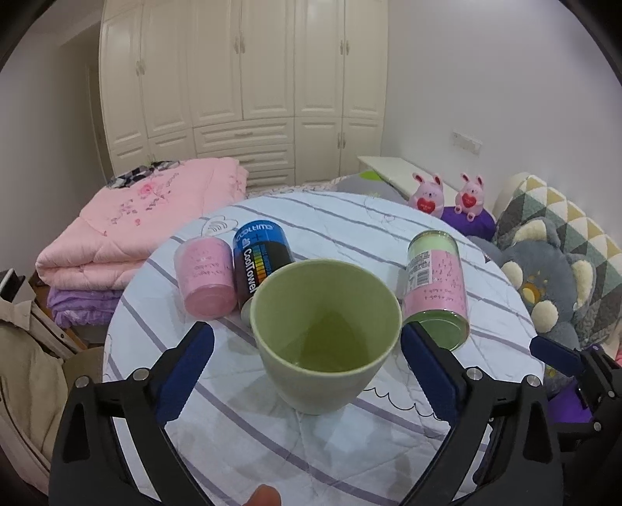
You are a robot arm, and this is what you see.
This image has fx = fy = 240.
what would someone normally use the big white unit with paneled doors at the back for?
It's a wardrobe, normally used for storing clothes and other household things.
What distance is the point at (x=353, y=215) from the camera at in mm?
Around 407 mm
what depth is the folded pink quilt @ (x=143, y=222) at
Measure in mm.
Around 720 mm
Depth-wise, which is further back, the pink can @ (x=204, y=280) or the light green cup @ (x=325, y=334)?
The pink can
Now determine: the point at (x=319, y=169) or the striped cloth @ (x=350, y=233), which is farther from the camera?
The point at (x=319, y=169)
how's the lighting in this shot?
Bright, fairly even indoor light
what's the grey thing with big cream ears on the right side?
It's a grey plush stuffed animal.
